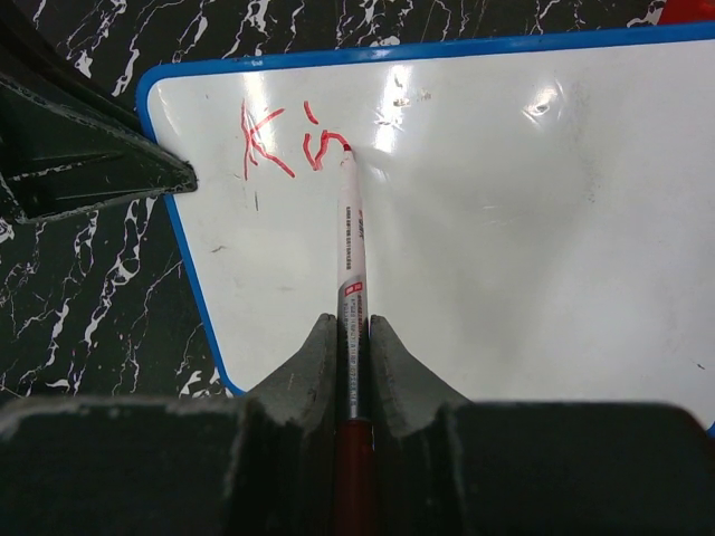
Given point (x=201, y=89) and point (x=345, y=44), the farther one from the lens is point (x=345, y=44).
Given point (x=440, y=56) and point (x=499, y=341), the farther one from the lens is point (x=499, y=341).
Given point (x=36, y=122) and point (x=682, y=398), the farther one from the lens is point (x=682, y=398).
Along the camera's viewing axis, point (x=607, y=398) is 9.7 inches out.
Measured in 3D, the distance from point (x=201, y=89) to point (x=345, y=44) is 8.0 inches.
